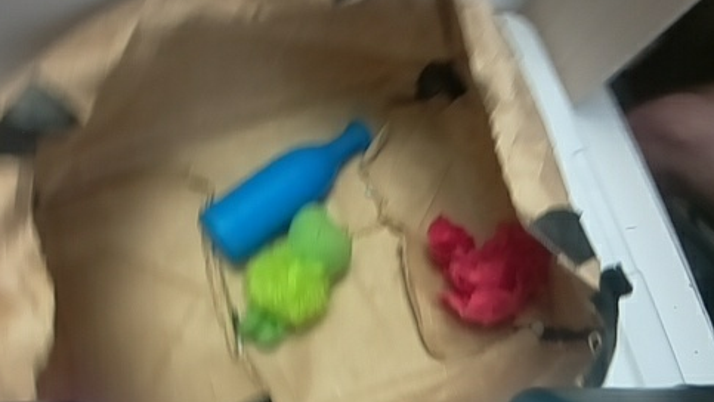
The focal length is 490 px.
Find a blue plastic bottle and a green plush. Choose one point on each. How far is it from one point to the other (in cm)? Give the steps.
Blue plastic bottle: pixel (244, 219), depth ≈ 25.9 cm
Green plush: pixel (290, 278), depth ≈ 25.1 cm
Difference in the image plane ≈ 3.9 cm
Depth difference = 25.9 - 25.1 = 0.8 cm
Distance = √(difference in the image plane² + depth difference²) = √(3.9² + 0.8²) = 4.0 cm
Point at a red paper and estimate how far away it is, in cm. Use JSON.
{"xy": [493, 278], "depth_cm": 24.5}
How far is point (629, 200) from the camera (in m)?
0.309
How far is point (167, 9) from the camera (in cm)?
20.4
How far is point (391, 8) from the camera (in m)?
0.212
